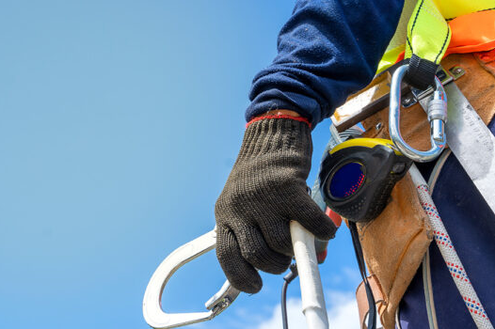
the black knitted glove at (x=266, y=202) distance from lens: 867 mm
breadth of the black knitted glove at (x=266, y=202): 112 mm
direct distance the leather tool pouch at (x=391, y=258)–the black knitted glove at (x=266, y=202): 133 mm
